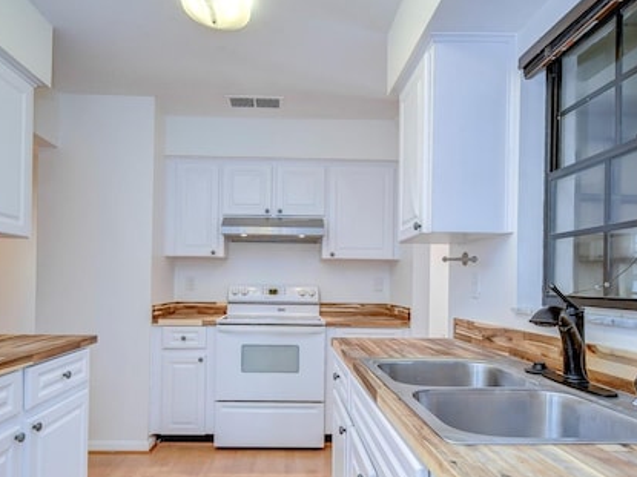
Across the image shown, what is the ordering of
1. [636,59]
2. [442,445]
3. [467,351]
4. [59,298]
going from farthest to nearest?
[59,298], [467,351], [636,59], [442,445]

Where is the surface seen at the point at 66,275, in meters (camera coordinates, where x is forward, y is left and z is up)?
(2.93, 1.72, -0.25)

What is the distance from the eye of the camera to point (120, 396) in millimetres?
2912

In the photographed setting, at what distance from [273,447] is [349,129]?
7.87ft

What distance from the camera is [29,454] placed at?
155cm

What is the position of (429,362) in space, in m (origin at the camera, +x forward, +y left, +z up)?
(1.58, -0.39, -0.44)

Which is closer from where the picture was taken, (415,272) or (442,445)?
(442,445)

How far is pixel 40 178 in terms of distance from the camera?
2.96m

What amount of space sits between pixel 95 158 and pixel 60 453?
6.42ft

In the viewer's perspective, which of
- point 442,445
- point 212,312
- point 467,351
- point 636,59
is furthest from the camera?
point 212,312

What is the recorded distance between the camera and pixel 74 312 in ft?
9.56

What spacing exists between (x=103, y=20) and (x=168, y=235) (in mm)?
1623

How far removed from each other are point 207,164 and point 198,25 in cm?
141

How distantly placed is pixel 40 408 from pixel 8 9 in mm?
1622

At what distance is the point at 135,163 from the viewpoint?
9.90 ft

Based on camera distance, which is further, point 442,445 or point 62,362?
point 62,362

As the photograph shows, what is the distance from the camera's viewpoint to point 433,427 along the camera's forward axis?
84 cm

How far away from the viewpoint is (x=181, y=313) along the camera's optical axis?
350 cm

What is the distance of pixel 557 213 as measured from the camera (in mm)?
1667

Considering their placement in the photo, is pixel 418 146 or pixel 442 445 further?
pixel 418 146

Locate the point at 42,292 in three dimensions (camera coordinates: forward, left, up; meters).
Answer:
(2.91, 1.88, -0.37)

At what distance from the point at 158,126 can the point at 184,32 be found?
1.13 meters

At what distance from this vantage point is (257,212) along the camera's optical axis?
11.3 ft
